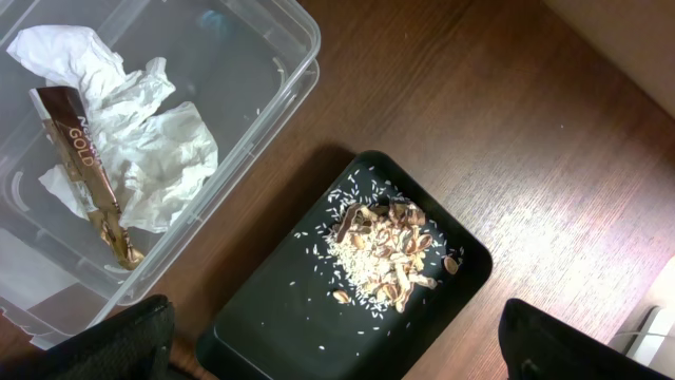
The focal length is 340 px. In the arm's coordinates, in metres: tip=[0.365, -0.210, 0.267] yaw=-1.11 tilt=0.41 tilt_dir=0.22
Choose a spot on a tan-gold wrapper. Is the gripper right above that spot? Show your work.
Tan-gold wrapper: at (57, 101)
Where the gripper would land: (309, 214)
Offset right in the picture ≈ -0.207 m
Offset up in the picture ≈ 0.097 m
Picture right, in the arm's axes = (cos(yaw), sin(yaw)) = (cos(-1.11), sin(-1.11)) = (0.445, -0.896)
Picture up, in the arm's axes = (-sin(yaw), cos(yaw)) = (0.896, 0.445)
Move = offset right × picture right + offset up × picture up = -0.207 × (0.445, -0.896) + 0.097 × (0.896, 0.445) = (-0.005, 0.229) m
New position = tip + move = (0.365, -0.210) + (-0.005, 0.229) = (0.360, 0.019) m
Length of the move = √((-0.005)² + 0.229²) = 0.229 m
Lined up (within 0.02 m)? 0.229 ≥ 0.02, so no
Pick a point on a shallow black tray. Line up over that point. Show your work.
Shallow black tray: at (282, 318)
Where the gripper would land: (309, 214)
Offset right in the picture ≈ -0.028 m
Offset up in the picture ≈ -0.115 m
Picture right, in the arm's axes = (cos(yaw), sin(yaw)) = (cos(-1.11), sin(-1.11)) = (0.445, -0.896)
Picture up, in the arm's axes = (-sin(yaw), cos(yaw)) = (0.896, 0.445)
Move = offset right × picture right + offset up × picture up = -0.028 × (0.445, -0.896) + (-0.115) × (0.896, 0.445) = (-0.116, -0.026) m
New position = tip + move = (0.365, -0.210) + (-0.116, -0.026) = (0.249, -0.236) m
Length of the move = √((-0.116)² + (-0.026)²) = 0.119 m
Lined up to begin with (within 0.02 m)? 0.119 ≥ 0.02, so no
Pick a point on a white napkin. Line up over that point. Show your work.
White napkin: at (158, 151)
Where the gripper would land: (309, 214)
Offset right in the picture ≈ -0.144 m
Offset up in the picture ≈ 0.061 m
Picture right, in the arm's axes = (cos(yaw), sin(yaw)) = (cos(-1.11), sin(-1.11)) = (0.445, -0.896)
Picture up, in the arm's axes = (-sin(yaw), cos(yaw)) = (0.896, 0.445)
Move = offset right × picture right + offset up × picture up = -0.144 × (0.445, -0.896) + 0.061 × (0.896, 0.445) = (-0.009, 0.156) m
New position = tip + move = (0.365, -0.210) + (-0.009, 0.156) = (0.356, -0.054) m
Length of the move = √((-0.009)² + 0.156²) = 0.156 m
Lined up to begin with (within 0.02 m)? 0.156 ≥ 0.02, so no
